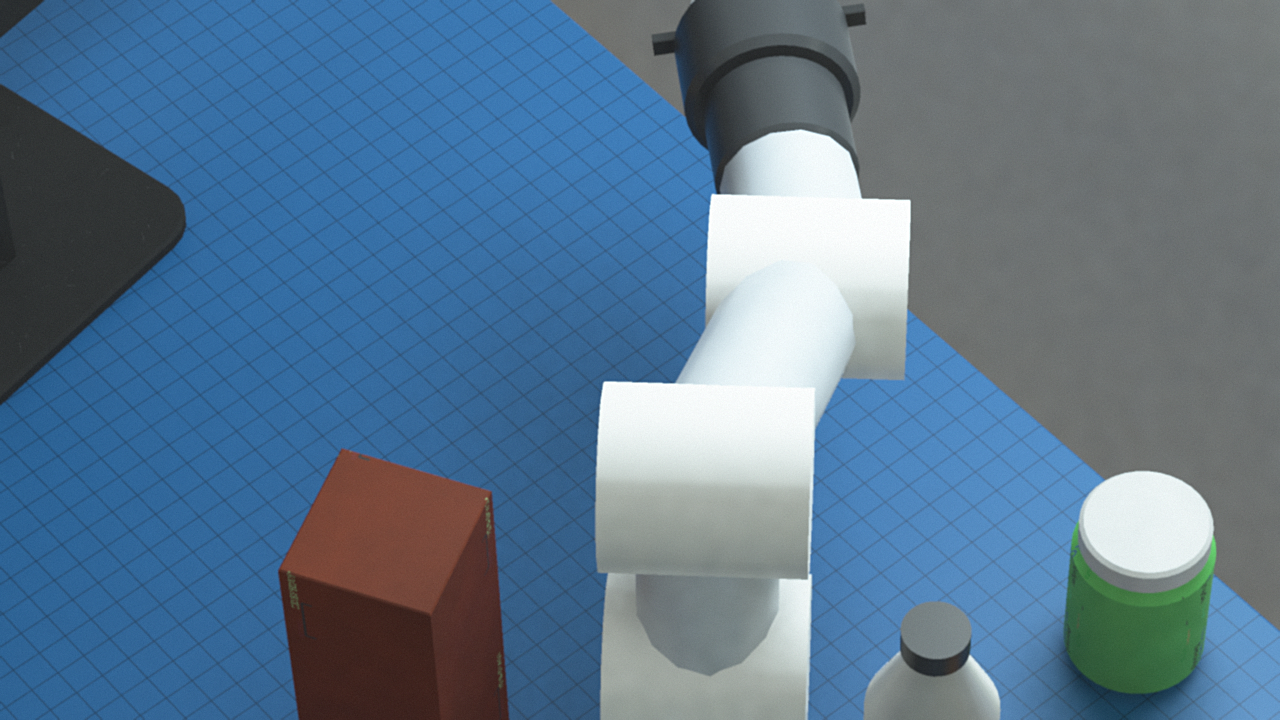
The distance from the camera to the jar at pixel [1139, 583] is 7 ft.
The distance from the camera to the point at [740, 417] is 6 ft.
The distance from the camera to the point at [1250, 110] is 8 ft.
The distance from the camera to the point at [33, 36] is 8 ft.
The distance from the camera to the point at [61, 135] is 8 ft.
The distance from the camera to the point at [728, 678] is 6 ft.
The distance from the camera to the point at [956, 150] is 9 ft.
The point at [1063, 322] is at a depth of 9 ft.
